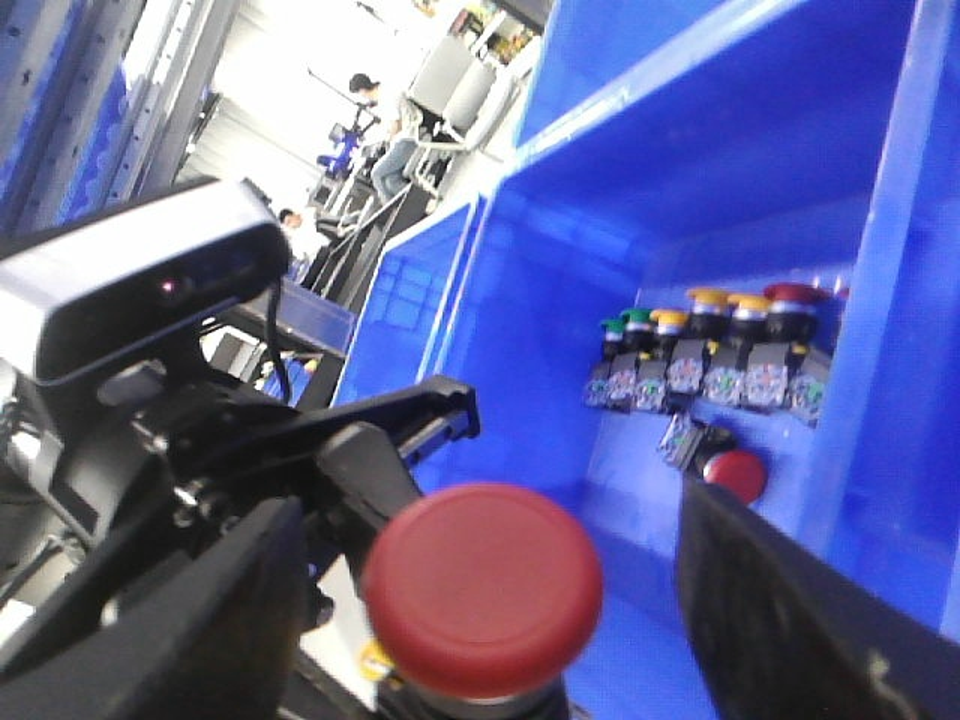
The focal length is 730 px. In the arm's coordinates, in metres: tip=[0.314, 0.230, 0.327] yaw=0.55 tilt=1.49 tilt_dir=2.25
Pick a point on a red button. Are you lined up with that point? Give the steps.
Red button: pixel (485, 584)
Spot straight below the gripper: (490, 544)
Error right in the image: about -0.002 m
Error up in the image: about -0.006 m
Image right, in the arm's axes = (cos(yaw), sin(yaw)) = (cos(0.55), sin(0.55)) = (0.853, 0.523)
Image up, in the arm's axes = (-sin(yaw), cos(yaw)) = (-0.523, 0.853)
Move = error right * image right + error up * image up = -0.002 * (0.853, 0.523) + (-0.006) * (-0.523, 0.853) = (0.001, -0.006) m
Target = tip + move = (0.314, 0.230) + (0.001, -0.006) = (0.315, 0.224) m
Distance to move = sqrt(0.001^2 + (-0.006)^2) = 0.006 m
Lined up (within 0.02 m)? 0.006 < 0.02, so yes
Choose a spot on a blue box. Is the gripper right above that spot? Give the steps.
Blue box: pixel (777, 146)
Spot straight below the gripper: (490, 544)
Error right in the image: about 0.067 m
Error up in the image: about 0.314 m
Image right, in the arm's axes = (cos(yaw), sin(yaw)) = (cos(0.55), sin(0.55)) = (0.853, 0.523)
Image up, in the arm's axes = (-sin(yaw), cos(yaw)) = (-0.523, 0.853)
Move = error right * image right + error up * image up = 0.067 * (0.853, 0.523) + 0.314 * (-0.523, 0.853) = (-0.107, 0.303) m
Target = tip + move = (0.314, 0.230) + (-0.107, 0.303) = (0.207, 0.533) m
Distance to move = sqrt((-0.107)^2 + 0.303^2) = 0.321 m
Lined up (within 0.02 m)? 0.321 >= 0.02, so no
